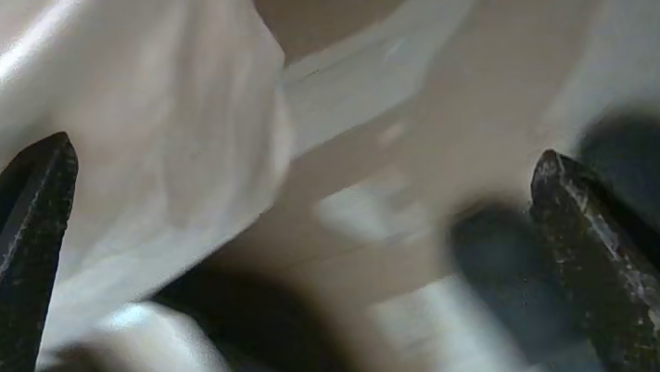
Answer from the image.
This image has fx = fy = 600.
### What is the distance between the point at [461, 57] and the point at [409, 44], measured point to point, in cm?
About 5.5 cm.

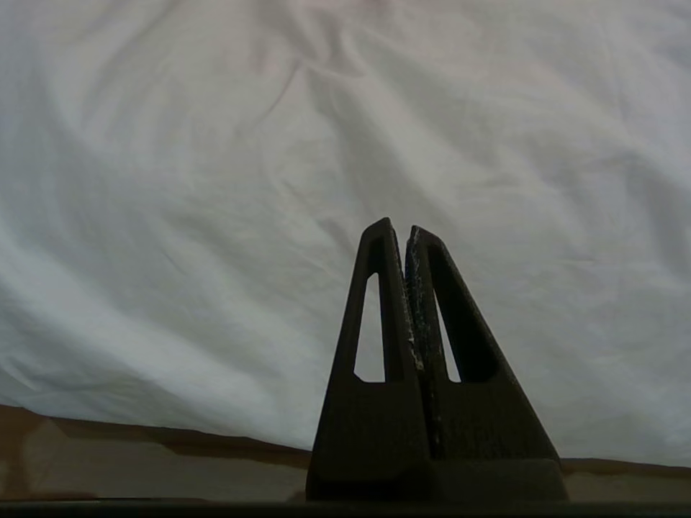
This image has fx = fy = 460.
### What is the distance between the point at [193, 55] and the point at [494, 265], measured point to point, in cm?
About 26.5 cm.

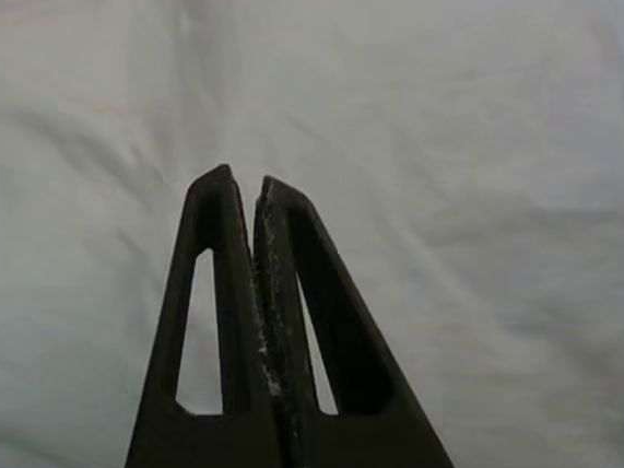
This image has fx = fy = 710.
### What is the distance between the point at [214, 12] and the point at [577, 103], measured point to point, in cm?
About 24.3 cm.

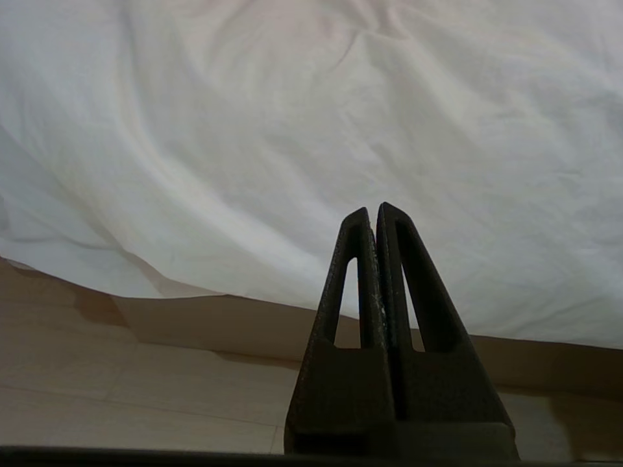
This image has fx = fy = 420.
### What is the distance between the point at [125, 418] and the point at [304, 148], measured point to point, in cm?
About 65.6 cm.

